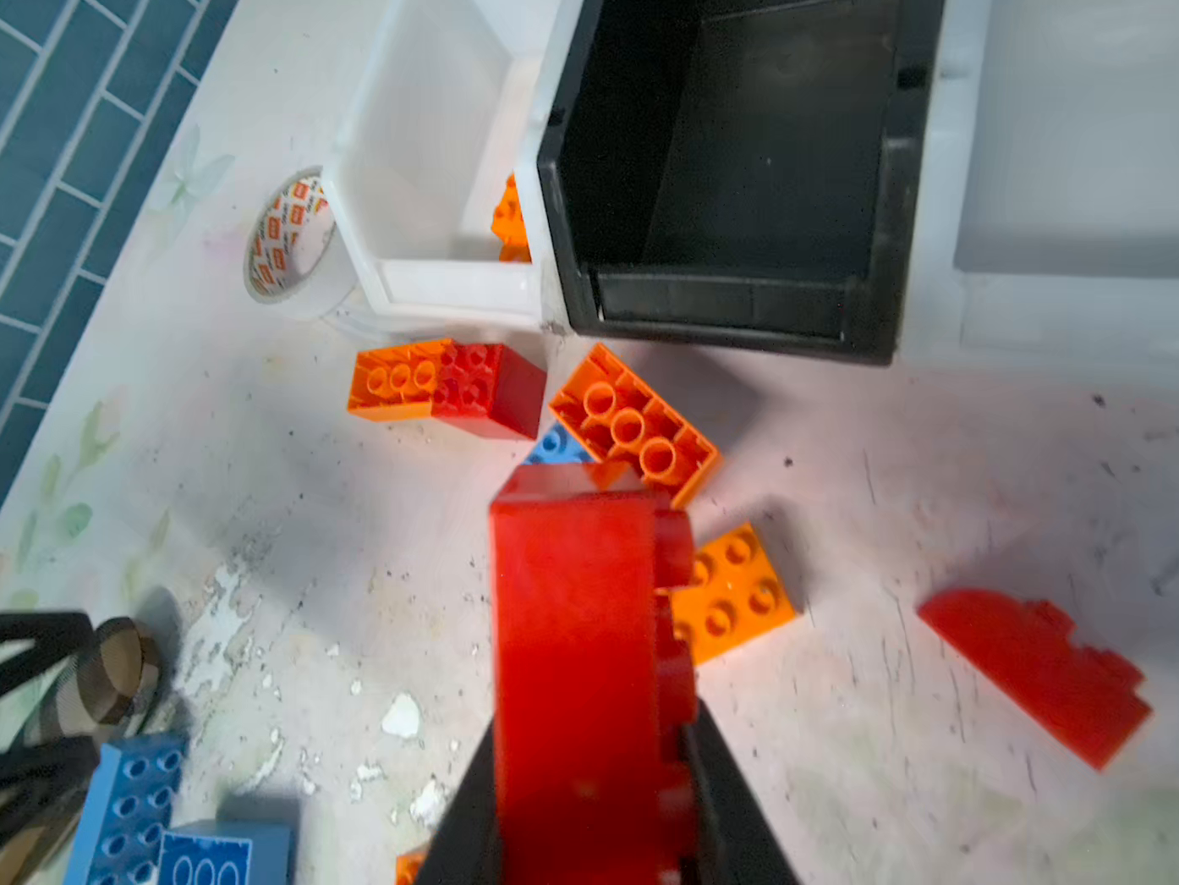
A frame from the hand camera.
### To get rid of the red lego at column 1073, row 685 with a single half-width crop, which side should I cut away, right or left?
1) right
2) left
1

### If you had to point to where the red lego at column 1073, row 685 is, would you point left or right of centre?
1) left
2) right
2

